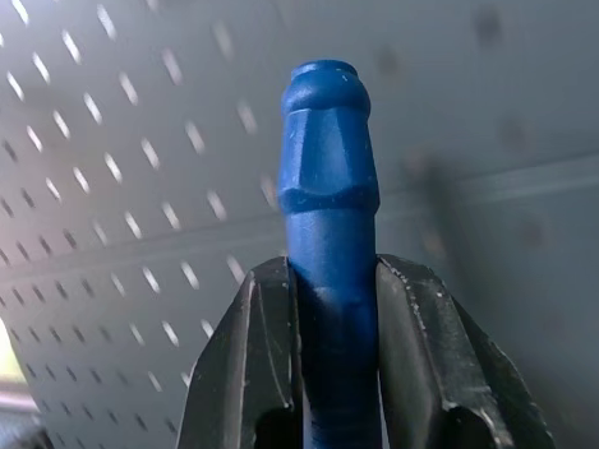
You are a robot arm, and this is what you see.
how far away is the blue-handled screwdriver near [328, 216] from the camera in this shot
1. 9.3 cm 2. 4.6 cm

1

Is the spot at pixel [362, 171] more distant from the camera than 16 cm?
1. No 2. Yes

1

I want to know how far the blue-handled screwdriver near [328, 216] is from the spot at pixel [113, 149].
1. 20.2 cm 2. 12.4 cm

2

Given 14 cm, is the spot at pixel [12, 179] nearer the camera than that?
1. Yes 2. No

2

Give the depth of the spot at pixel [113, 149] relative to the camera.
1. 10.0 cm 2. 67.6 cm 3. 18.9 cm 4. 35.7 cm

3

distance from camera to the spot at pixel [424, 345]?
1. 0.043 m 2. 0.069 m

2

